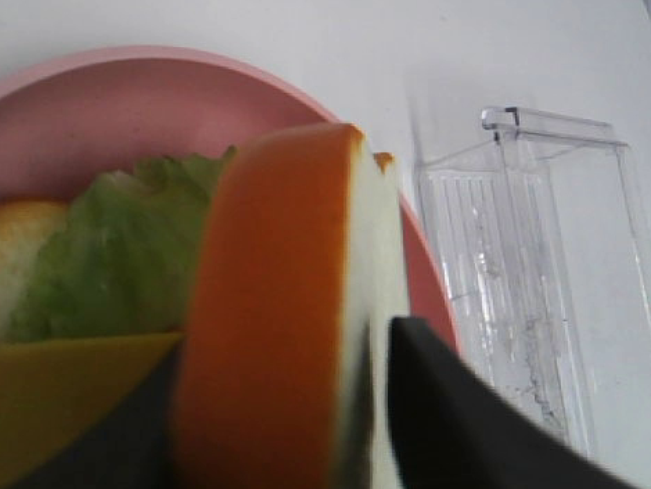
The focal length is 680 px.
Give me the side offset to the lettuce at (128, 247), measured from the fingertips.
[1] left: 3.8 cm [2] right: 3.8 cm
[1]
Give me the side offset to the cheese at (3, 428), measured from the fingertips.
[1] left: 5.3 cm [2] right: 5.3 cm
[1]
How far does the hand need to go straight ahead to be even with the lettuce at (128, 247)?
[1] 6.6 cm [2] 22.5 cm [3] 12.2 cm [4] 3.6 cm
[4]
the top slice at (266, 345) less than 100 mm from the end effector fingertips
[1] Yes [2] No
[1]
